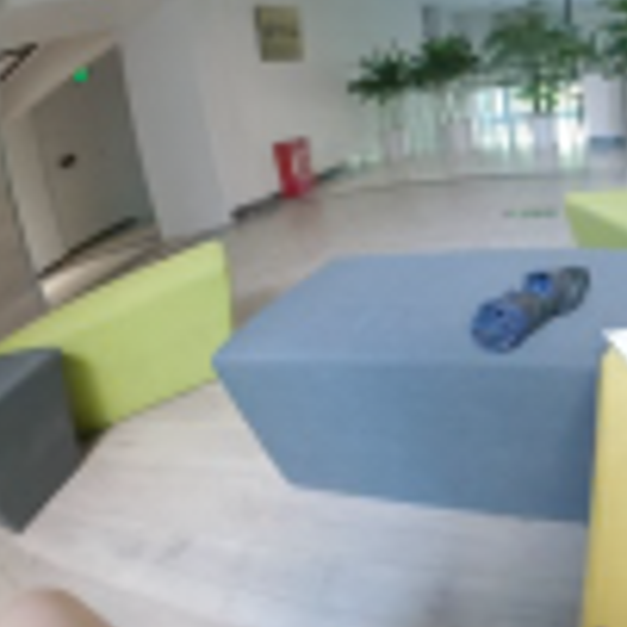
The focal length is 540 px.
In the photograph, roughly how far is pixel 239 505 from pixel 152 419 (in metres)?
0.638

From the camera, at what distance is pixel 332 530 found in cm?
97.7

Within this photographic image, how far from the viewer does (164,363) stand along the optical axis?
1689mm

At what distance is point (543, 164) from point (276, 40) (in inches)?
123.80

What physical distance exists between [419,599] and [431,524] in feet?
0.571

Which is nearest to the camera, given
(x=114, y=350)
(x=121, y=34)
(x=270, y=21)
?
(x=114, y=350)

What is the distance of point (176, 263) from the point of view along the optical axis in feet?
6.045

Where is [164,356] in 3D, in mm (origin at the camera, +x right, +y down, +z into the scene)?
(-478, 117, 1682)

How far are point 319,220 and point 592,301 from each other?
3478 mm

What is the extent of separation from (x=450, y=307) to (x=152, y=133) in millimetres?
5014

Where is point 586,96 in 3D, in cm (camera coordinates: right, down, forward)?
(260.6, -241.1, 483.7)

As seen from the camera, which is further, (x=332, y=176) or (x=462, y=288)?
(x=332, y=176)

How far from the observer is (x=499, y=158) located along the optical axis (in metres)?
5.292

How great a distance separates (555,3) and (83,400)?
710.5cm

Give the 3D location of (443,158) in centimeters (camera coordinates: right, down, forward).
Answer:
(136.2, -178.9, 586.5)

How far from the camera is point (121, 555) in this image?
1083mm

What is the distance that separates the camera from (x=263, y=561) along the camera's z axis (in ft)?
3.117

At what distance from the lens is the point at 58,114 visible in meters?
6.931

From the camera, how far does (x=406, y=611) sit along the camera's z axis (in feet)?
2.458

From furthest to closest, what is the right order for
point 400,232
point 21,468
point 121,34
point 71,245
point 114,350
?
point 71,245 > point 121,34 > point 400,232 > point 114,350 > point 21,468

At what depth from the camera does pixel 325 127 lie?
628.4 cm

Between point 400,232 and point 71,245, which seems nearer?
point 400,232

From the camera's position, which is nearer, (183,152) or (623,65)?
(623,65)
